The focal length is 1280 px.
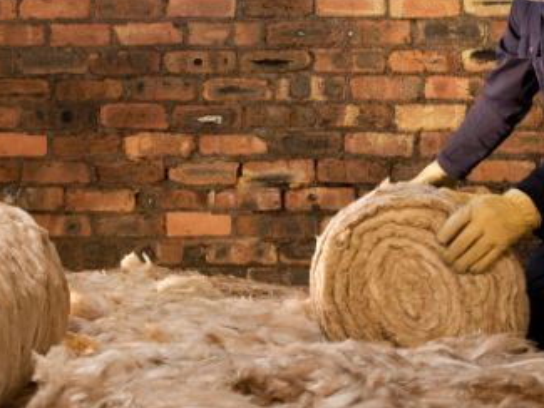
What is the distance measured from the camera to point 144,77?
15.3 feet

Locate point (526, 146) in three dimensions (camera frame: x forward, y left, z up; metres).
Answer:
(4.58, -0.91, 0.20)

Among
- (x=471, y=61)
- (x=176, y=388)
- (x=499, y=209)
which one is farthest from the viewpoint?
(x=471, y=61)

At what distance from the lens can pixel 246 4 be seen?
15.2 ft

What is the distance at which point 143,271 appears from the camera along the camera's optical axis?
4.13 m

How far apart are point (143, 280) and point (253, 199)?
2.68 feet

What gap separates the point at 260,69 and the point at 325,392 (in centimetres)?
280

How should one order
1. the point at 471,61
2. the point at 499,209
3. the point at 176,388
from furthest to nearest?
the point at 471,61 > the point at 499,209 > the point at 176,388

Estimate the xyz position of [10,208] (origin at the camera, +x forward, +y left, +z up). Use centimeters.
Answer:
(244, 50, -1)

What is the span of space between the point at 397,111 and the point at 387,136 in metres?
0.10

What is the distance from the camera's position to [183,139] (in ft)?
15.3

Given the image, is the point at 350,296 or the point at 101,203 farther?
the point at 101,203

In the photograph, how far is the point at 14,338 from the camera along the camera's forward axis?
201 centimetres

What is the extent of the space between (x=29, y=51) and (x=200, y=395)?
293 cm

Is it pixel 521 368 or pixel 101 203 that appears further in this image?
pixel 101 203

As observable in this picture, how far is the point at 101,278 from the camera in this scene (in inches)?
155

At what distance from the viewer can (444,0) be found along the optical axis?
4.59 metres

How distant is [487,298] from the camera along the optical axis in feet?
8.50

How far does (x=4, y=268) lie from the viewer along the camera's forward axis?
2.05 meters

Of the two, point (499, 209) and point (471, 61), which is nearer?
point (499, 209)

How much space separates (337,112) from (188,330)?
1.93m

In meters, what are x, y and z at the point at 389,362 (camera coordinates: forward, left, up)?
(2.21, -0.20, -0.28)

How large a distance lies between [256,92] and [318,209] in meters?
0.48
